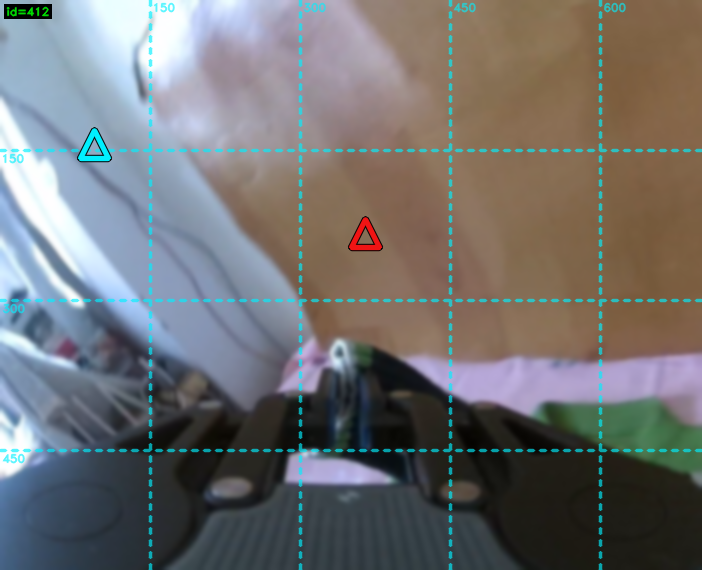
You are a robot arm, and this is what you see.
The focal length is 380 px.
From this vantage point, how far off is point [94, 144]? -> The depth is 61.8 centimeters.
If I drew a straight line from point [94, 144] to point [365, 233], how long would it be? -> They're about 59.0 centimeters apart.
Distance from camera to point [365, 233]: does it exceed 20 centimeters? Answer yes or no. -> Yes
